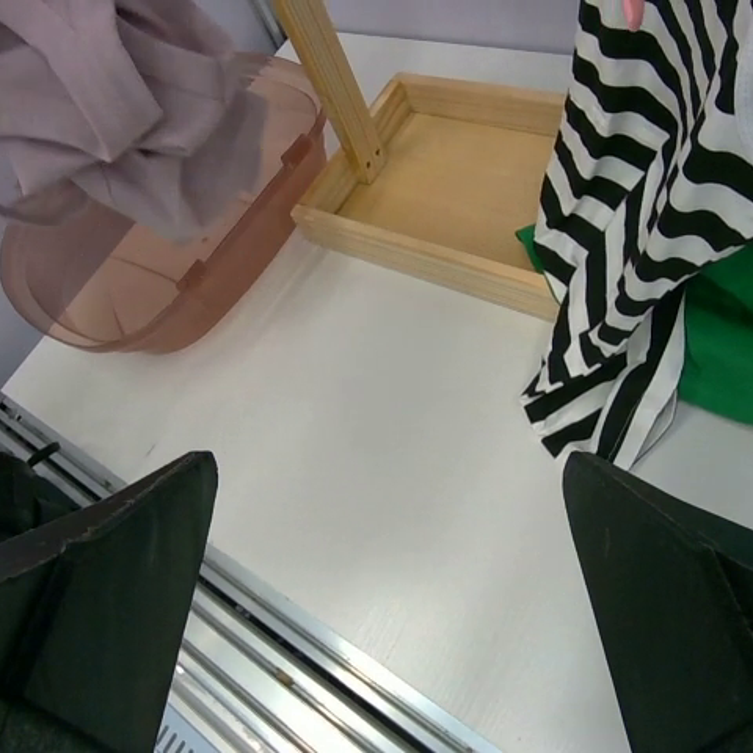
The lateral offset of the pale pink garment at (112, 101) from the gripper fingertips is 169 mm left.
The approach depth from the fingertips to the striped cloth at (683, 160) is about 203 mm.
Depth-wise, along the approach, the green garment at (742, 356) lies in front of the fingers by 231 mm.
